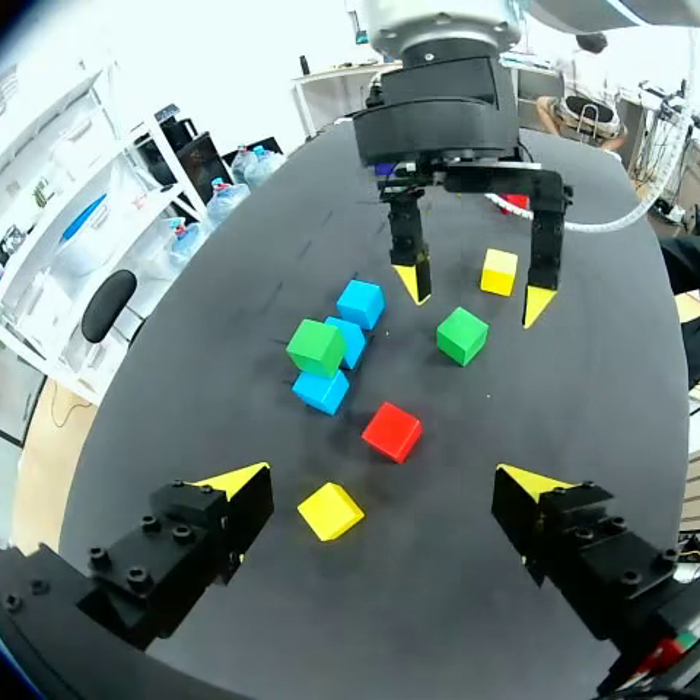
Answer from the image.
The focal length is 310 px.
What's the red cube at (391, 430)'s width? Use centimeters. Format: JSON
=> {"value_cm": 3.3}
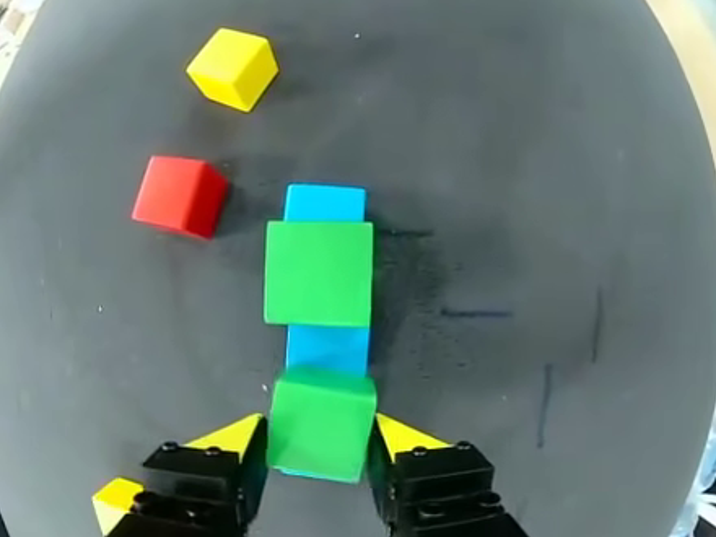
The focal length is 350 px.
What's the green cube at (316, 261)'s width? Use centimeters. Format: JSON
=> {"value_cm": 3.0}
